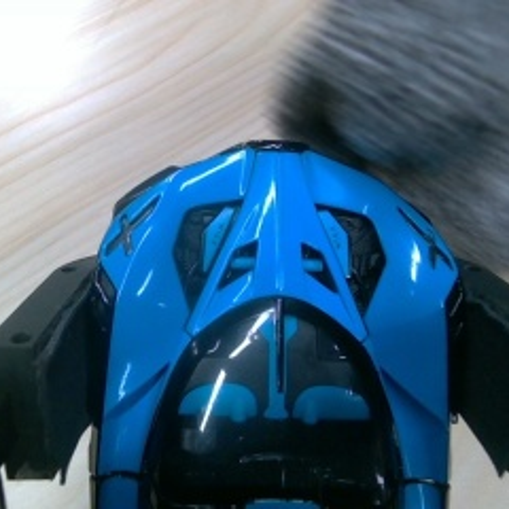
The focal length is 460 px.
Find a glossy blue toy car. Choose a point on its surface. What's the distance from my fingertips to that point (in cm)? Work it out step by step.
Where the fingertips would meet: pixel (260, 285), depth ≈ 11.4 cm
Glossy blue toy car: pixel (278, 270), depth ≈ 7.2 cm
Forward = object depth - fingertip depth = 7.2 - 11.4 = -4.2 cm
Right of the fingertips ≈ -0.1 cm
Down from the fingertips ≈ -0.5 cm
Straight-line distance = sqrt(forward^2 + right^2 + down^2) = sqrt((-4.2)^2 + (-0.1)^2 + (-0.5)^2) = 4.2 cm
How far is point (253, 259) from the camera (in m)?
0.072
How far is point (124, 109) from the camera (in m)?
0.220
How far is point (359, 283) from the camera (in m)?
0.073
